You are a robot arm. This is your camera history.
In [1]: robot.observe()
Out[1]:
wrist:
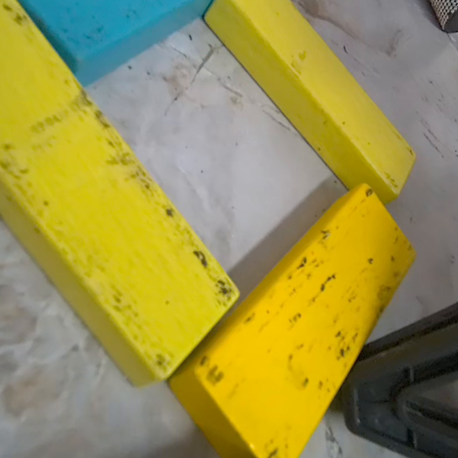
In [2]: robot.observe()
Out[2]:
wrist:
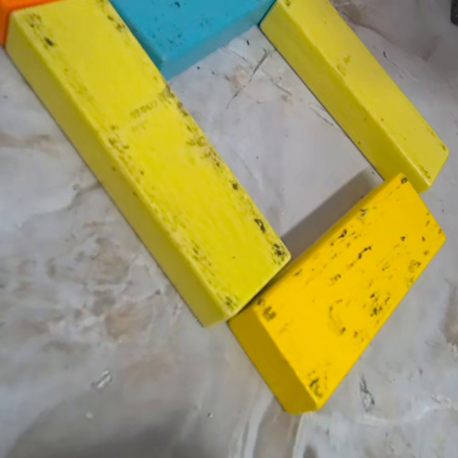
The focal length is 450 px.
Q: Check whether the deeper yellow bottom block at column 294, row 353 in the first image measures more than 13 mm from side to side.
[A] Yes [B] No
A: [A]
